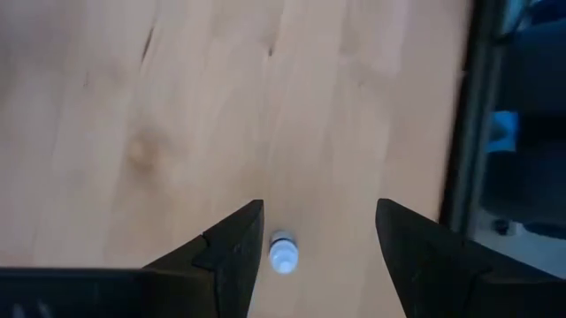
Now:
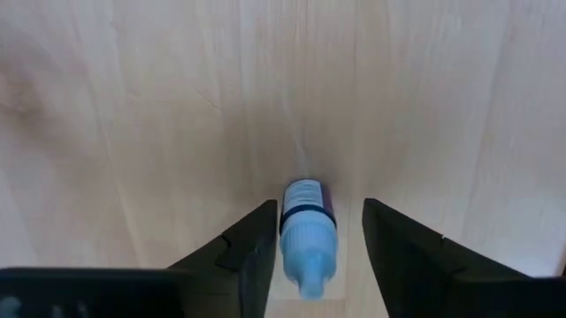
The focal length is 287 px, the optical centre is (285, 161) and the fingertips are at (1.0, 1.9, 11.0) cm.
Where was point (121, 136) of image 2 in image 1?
[193, 191]
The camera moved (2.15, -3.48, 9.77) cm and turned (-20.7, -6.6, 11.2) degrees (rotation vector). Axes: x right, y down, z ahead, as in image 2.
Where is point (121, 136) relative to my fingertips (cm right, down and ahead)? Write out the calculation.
In image 1: (193, 191)
Lens distortion: small
Without the rotation = (193, 191) rotated by (20.7, 6.6, -11.2) degrees = (224, 101)
Shift in x = 224 − 121 = 103 px
Pixels from centre = 224 − 285 = -61 px
Depth = (focal length × move right − pixels from centre × move ahead) / shift = (287 × 2.15 − (-61) × 9.77) / 103 = (617.05 − (-595.97)) / 103 = 1213.02 / 103 = 11.8 cm
Right of the camera = (x − centre x) × depth / focal length = (121 − 285) × 11.8 / 287 = -6.7 cm
Down from the camera = (y − centre y) × depth / focal length = (136 − 161) × 11.8 / 287 = -1.0 cm
From the fingertips = (right, down, depth) − fingertips = (-6.7, -1.0, 11.8) − (1.0, 1.9, 11.0) = (-7.7, -2.9, 0.8) cm
Between the fingers? no
